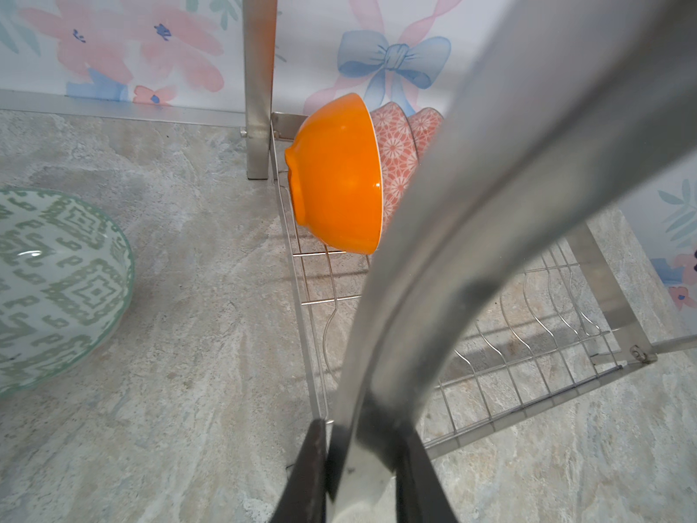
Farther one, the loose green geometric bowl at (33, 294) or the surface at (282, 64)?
Probably the surface at (282, 64).

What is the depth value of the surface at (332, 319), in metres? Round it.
Around 0.28m.

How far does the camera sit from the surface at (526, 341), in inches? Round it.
The camera is 13in from the surface at (526, 341).

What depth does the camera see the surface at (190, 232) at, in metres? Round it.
I'd estimate 0.28m.

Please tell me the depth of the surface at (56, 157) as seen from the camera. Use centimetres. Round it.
Looks like 27cm.

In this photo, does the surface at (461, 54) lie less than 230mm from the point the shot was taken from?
No.

